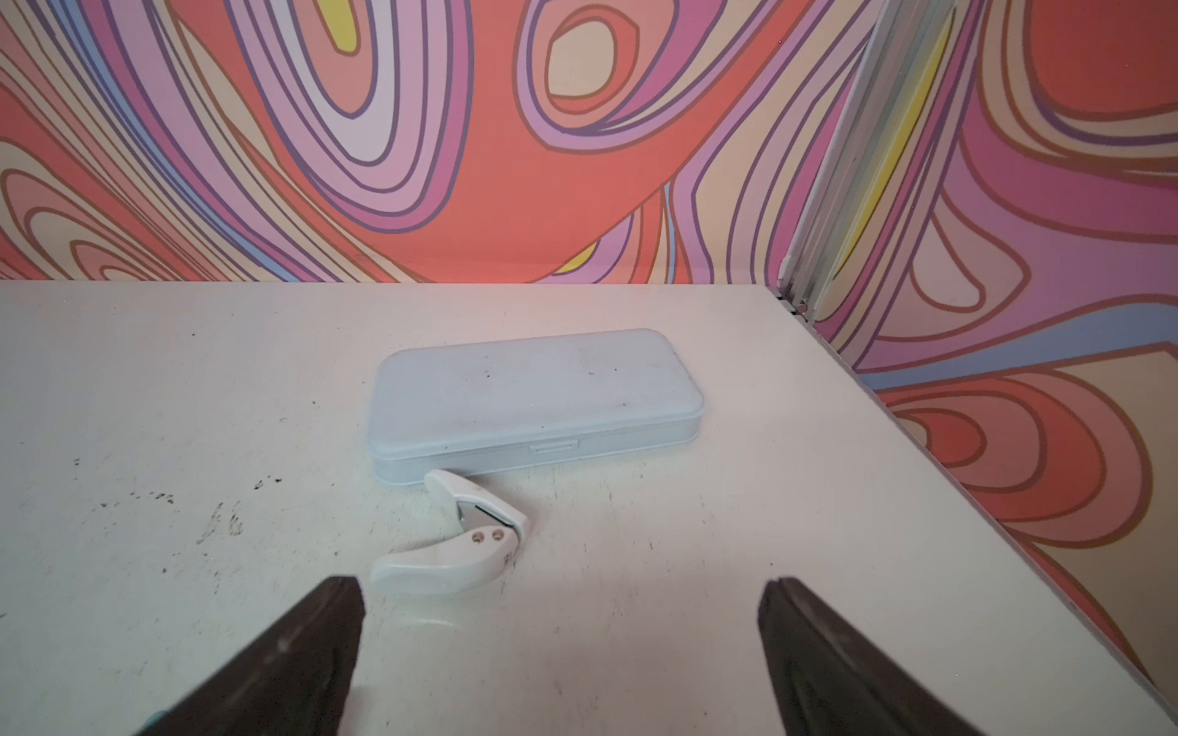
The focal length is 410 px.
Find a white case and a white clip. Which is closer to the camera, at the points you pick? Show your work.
White case: pixel (480, 407), depth ≈ 23.9 cm
White clip: pixel (451, 565), depth ≈ 17.9 cm
Depths: 17.9 < 23.9
Closer to the camera: white clip
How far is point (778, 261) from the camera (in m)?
0.463
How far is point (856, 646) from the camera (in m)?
0.070
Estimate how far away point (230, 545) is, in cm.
19.8
